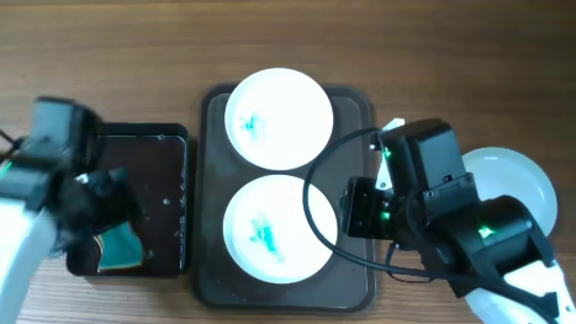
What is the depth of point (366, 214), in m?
0.624
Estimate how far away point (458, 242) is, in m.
0.453
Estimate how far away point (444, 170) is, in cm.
49.8
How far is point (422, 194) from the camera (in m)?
0.502
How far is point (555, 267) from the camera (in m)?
0.443
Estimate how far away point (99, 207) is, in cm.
64.8
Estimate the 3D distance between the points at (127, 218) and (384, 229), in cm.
29.8
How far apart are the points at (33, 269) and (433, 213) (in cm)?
35.5
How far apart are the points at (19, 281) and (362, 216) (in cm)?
36.2
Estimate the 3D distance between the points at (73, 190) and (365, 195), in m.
0.311
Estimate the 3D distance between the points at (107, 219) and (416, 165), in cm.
34.9
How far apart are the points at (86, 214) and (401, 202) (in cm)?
33.2
